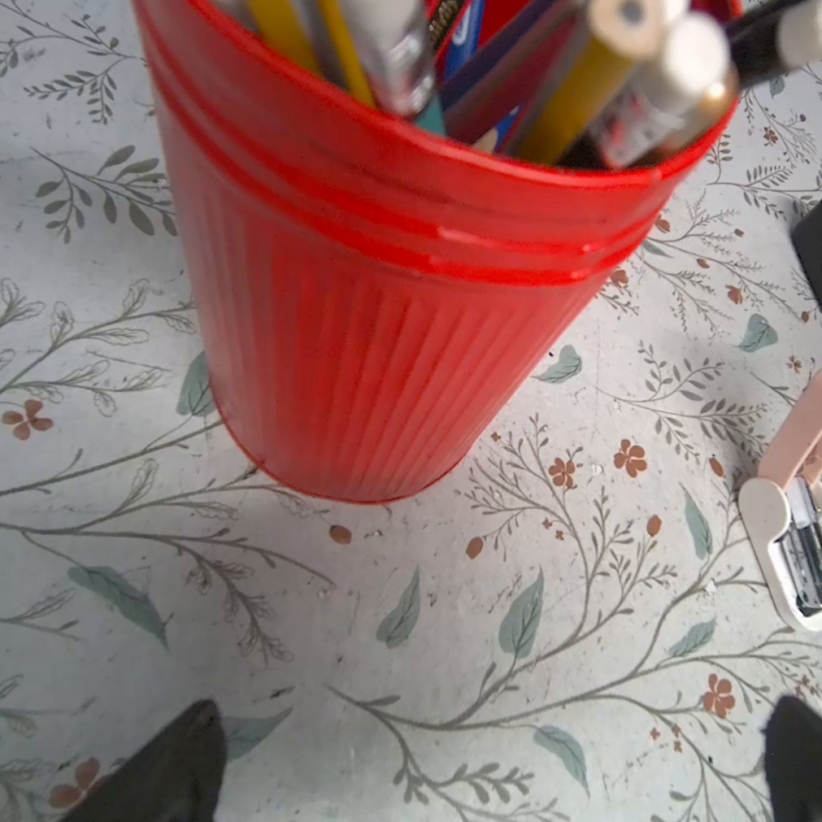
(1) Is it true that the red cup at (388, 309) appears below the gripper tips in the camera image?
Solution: no
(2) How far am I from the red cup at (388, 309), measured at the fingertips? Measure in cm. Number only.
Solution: 7
